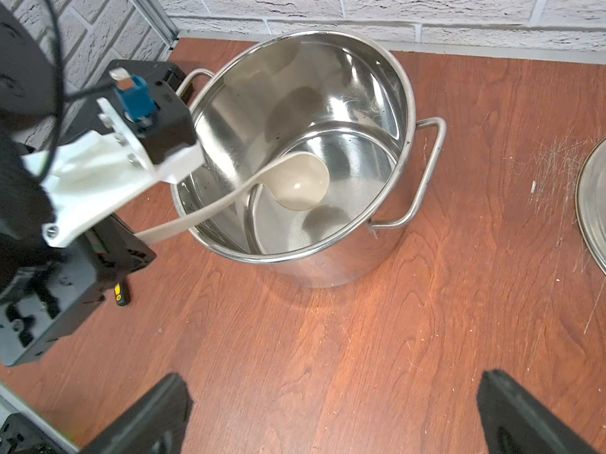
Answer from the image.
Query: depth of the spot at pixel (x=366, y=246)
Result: 314 millimeters
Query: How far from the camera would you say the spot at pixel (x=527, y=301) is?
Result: 327 millimeters
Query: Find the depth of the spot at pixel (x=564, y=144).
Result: 367 millimeters
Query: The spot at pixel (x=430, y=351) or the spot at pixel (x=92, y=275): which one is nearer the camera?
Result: The spot at pixel (x=92, y=275)
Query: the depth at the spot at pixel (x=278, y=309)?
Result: 426 millimeters
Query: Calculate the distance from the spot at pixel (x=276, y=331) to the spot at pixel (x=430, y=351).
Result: 196 millimeters
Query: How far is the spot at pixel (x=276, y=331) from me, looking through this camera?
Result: 417 millimeters
